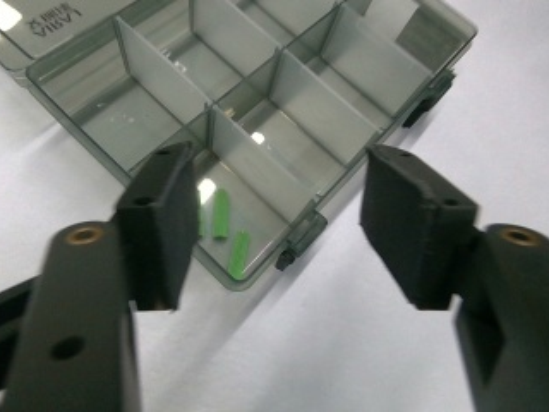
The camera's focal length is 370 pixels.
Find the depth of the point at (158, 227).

3.1 in

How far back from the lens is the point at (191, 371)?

6.5 in

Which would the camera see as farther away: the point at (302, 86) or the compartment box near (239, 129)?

the point at (302, 86)

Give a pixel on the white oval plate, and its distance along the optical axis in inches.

white oval plate not visible

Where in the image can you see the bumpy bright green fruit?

not in frame

